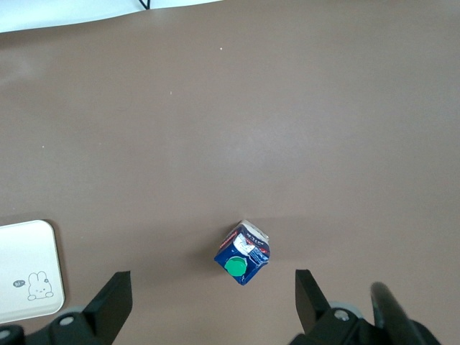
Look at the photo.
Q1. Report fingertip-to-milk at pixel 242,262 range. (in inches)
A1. 11.8 inches

